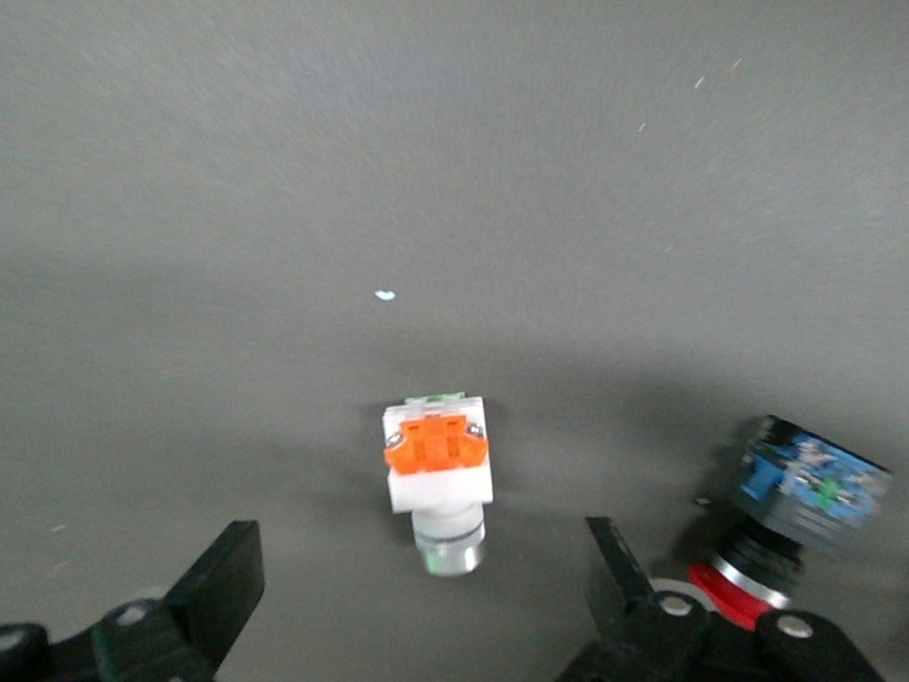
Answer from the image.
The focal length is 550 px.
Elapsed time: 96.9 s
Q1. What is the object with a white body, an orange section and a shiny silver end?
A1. A push-button switch component

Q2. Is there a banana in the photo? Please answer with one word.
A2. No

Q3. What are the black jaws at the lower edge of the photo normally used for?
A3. Gripping objects

Q4. Quick one: lateral offset from the jaws to the orange block at (439, 475)? Use a full sentence.
A4. Seen from the wrist camera, the orange block at (439, 475) is offset from the fingertips by 0.003 meters right.

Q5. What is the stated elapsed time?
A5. The stated elapsed time is 96.9 s.

Q6. what is distance of the orange block at (439, 475) to the camera
Tell me briefly.
A6. The orange block at (439, 475) sits 0.198 meters from the camera.

